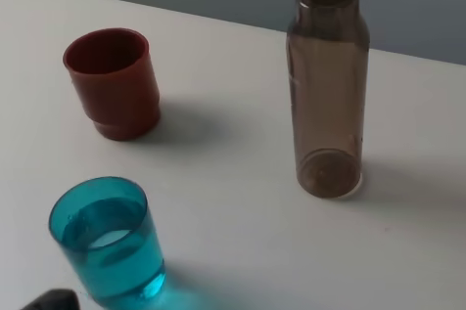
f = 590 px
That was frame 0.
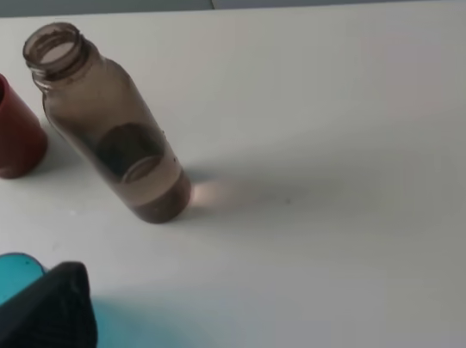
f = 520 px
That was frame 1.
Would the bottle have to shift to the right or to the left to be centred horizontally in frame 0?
left
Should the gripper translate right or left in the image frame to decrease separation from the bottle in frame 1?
left
